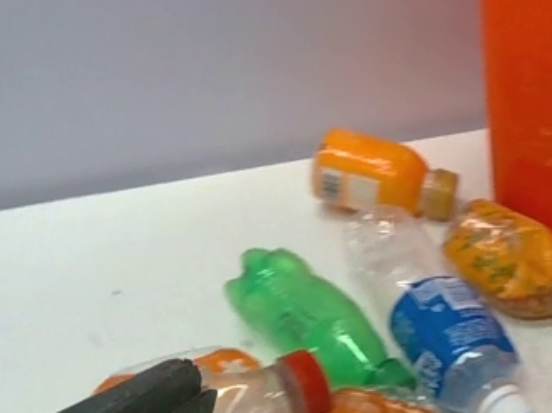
Tell me the distance from the viewpoint to the point at <264, 10>. Measure in cm. No need to be exact. Answer in JSON. Answer: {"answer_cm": 65}
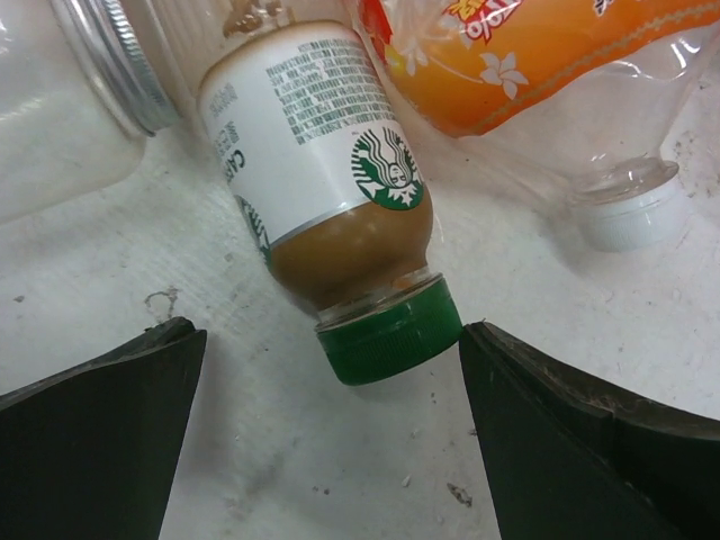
Tell me the distance from the viewpoint to the point at <23, 114>. Measure in cm. No need to be exact. Answer in JSON. Answer: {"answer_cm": 16}
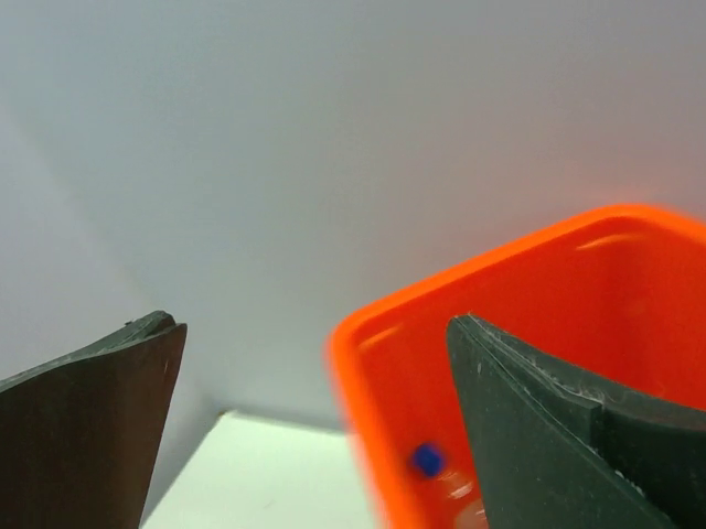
Tell me the distance from the viewpoint to the point at <188, 393>. Measure in cm. No need to be exact. Answer in JSON. Answer: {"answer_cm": 90}
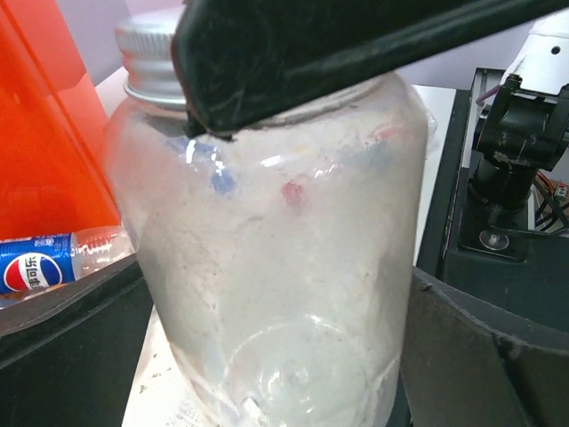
Tell me the distance from the viewpoint to the point at <563, 139>. Measure in cm. No need to be exact. Answer in JSON. Answer: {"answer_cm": 36}
